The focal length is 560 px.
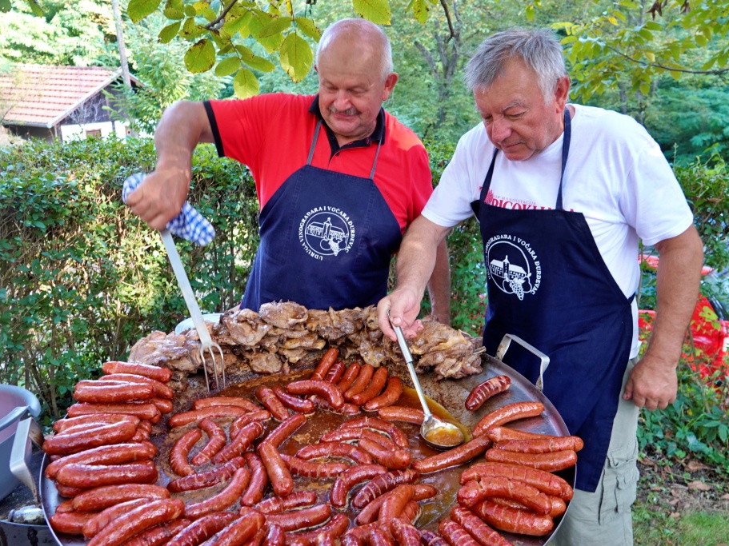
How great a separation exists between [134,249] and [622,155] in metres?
4.93

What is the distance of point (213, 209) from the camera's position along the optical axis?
6150 millimetres

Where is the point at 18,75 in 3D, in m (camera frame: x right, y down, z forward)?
(-15.06, -8.59, 24.34)

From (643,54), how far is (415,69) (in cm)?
1590

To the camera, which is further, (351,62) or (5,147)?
(5,147)

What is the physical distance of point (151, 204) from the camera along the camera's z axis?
2.84 metres

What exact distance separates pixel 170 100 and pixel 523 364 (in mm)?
21371

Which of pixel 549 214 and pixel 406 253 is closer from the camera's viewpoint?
pixel 549 214

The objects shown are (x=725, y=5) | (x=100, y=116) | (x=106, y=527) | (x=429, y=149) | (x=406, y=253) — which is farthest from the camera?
(x=100, y=116)

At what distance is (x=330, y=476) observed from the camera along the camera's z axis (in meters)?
2.63

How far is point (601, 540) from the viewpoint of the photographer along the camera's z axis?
358 centimetres

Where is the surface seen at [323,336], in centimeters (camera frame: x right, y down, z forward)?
(-26, 41, 357)

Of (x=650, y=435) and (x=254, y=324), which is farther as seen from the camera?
(x=650, y=435)

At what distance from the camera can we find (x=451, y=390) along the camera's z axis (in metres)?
3.25

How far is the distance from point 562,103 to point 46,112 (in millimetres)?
30092

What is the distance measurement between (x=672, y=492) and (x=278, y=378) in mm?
4728

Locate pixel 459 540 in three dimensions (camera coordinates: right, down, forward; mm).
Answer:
(367, 1031, 2158)

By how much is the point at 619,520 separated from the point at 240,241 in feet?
15.3

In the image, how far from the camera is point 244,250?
6599mm

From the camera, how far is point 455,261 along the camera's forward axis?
6734 millimetres

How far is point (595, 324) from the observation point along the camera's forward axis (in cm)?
330

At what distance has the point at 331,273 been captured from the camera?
3975 millimetres

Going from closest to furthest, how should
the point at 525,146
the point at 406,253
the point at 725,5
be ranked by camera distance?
the point at 525,146 → the point at 406,253 → the point at 725,5
